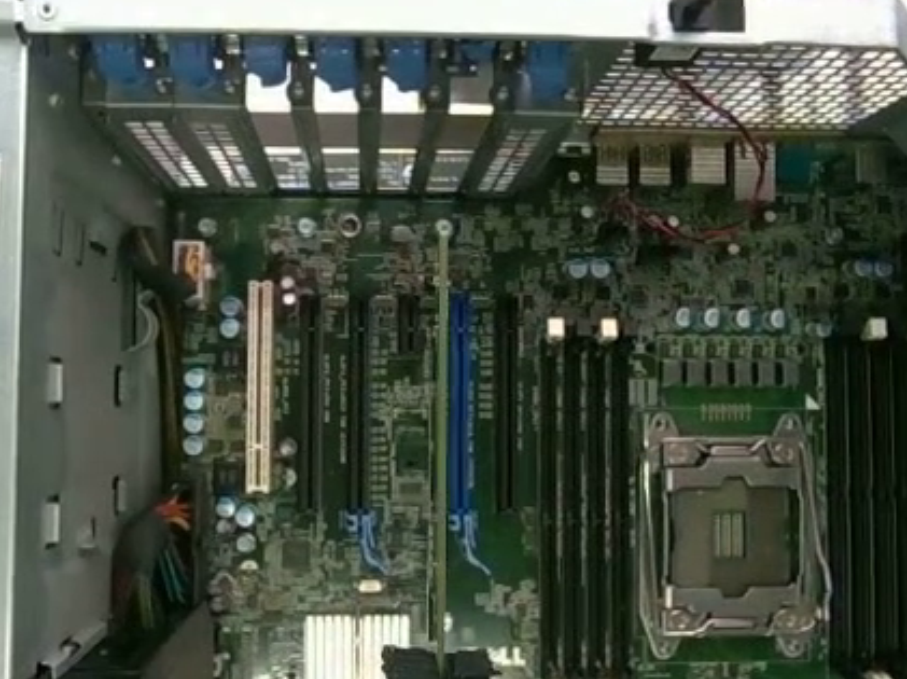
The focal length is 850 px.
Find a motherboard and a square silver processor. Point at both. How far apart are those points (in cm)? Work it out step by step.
Motherboard: at (582, 427), depth: about 35.8 cm
Square silver processor: at (731, 557), depth: about 35.6 cm
Gap across the image: about 8.3 cm
Depth gap = 35.8 - 35.6 = 0.2 cm
Straight-line distance = sqrt(gap across the image^2 + depth gap^2) = sqrt(8.3^2 + 0.2^2) = 8.3 cm
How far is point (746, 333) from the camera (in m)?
0.363
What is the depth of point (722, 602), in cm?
35.3
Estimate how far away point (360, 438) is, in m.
0.351
